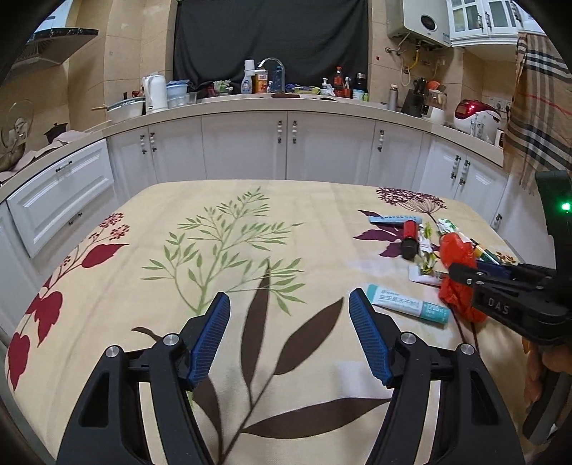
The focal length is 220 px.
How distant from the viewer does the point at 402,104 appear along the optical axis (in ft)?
4.05

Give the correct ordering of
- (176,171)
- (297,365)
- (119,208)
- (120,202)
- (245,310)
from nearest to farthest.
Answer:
(297,365) → (245,310) → (119,208) → (176,171) → (120,202)

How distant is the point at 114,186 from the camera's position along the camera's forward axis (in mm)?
1073

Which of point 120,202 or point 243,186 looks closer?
point 243,186

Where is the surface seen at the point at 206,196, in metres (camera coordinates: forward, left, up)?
(0.368, 0.148, 0.078)

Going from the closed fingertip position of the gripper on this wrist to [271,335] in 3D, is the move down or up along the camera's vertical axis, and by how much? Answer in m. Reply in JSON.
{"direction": "down", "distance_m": 0.041}

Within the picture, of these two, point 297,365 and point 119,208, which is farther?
point 119,208

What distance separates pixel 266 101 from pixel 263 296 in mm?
966

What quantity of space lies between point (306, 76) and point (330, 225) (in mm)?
1494

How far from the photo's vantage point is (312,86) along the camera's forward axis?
1.29 metres

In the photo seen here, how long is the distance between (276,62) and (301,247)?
60.24 inches

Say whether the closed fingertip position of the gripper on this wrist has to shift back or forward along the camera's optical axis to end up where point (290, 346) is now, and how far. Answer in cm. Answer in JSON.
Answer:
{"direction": "forward", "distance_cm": 2.5}

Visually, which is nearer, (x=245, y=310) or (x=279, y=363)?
(x=279, y=363)

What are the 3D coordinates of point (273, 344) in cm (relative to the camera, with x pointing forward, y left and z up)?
(15.6, 1.2, -8.1)

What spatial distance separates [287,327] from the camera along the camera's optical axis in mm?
170

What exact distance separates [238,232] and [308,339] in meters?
0.17

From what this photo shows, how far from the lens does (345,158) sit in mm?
1045

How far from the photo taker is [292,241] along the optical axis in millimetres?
264

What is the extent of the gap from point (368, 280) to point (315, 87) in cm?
155.4

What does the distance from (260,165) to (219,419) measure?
109.2 cm

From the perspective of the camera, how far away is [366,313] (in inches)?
3.72

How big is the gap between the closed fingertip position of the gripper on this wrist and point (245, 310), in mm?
69

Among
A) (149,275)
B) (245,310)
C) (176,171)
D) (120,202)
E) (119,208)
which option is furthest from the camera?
(120,202)

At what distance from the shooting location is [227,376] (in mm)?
131

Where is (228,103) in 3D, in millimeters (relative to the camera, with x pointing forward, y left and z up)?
(866, 288, 647)

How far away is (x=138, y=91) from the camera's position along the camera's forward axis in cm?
104.5

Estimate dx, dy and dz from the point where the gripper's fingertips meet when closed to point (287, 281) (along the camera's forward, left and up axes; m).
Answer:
(0.082, 0.001, -0.006)
